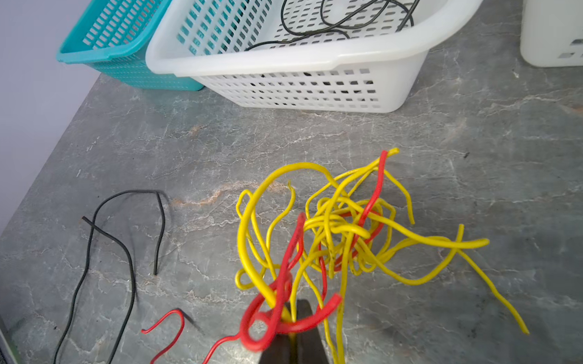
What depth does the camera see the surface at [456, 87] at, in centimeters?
19.9 cm
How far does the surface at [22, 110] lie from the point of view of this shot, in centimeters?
49.2 cm
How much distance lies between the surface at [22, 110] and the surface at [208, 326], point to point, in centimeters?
62.7 cm
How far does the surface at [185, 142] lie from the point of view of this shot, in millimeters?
325 mm
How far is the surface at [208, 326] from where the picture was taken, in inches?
8.5 in
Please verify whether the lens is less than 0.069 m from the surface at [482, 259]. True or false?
false
